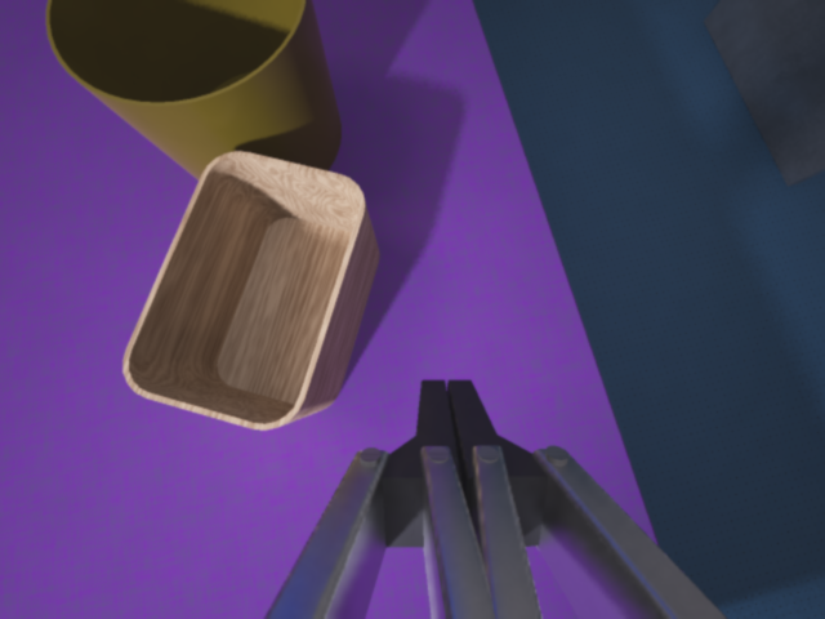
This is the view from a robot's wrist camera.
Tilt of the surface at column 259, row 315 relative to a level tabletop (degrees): 0°
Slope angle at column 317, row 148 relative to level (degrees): 87°
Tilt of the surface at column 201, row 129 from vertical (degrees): 2°
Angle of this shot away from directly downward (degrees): 11°
